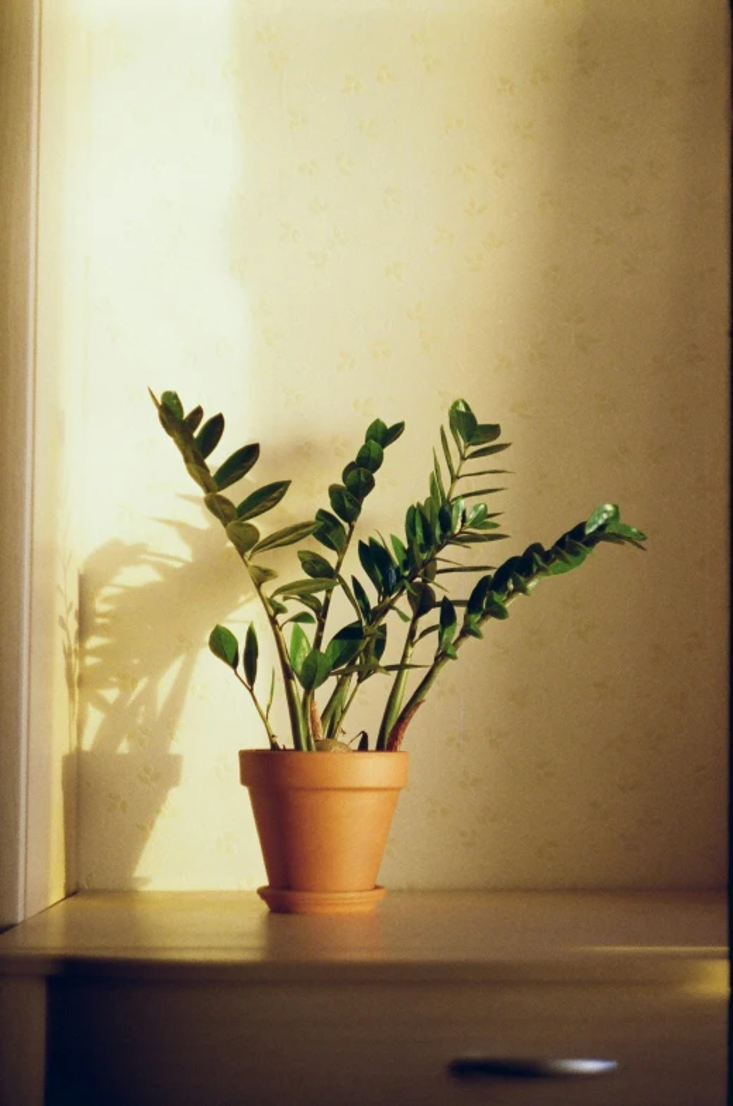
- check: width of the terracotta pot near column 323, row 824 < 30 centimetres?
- Yes.
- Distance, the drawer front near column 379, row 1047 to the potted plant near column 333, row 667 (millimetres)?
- 377 millimetres.
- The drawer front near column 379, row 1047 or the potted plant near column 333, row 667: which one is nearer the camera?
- The drawer front.
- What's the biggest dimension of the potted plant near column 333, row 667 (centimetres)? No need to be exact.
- 51 centimetres.
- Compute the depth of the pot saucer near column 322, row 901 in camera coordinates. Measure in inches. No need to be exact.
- 63 inches.
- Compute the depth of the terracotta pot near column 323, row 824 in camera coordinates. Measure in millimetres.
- 1604 millimetres.
